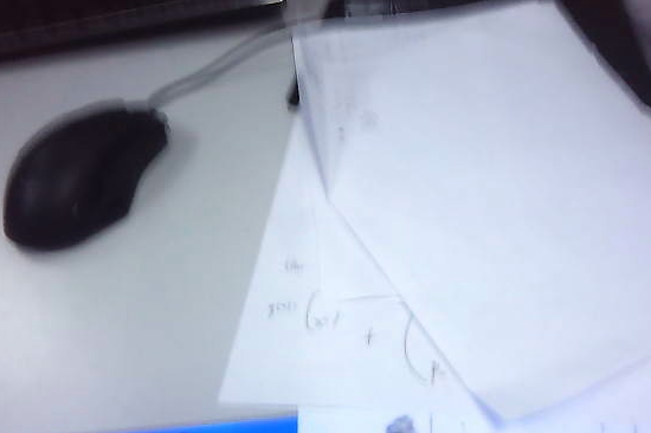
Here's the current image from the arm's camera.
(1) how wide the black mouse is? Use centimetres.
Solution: ~6.7cm.
